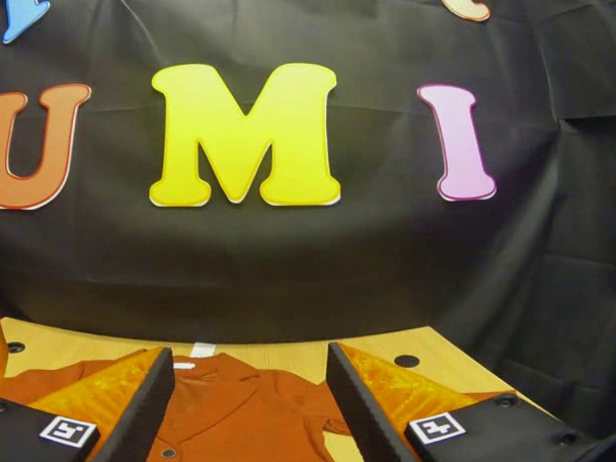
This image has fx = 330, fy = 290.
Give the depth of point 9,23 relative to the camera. 348 millimetres
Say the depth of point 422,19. 669 millimetres
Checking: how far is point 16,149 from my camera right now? 452 millimetres
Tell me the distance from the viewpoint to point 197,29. 532 millimetres
